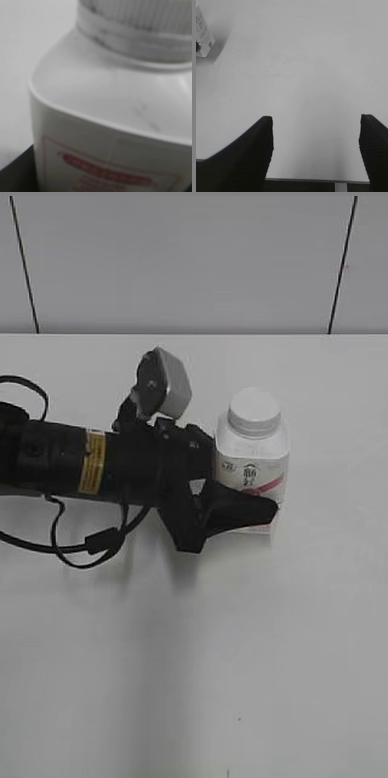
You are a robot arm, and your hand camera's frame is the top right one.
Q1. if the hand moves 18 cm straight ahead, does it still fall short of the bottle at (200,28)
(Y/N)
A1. Y

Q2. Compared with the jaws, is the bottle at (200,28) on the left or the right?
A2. left

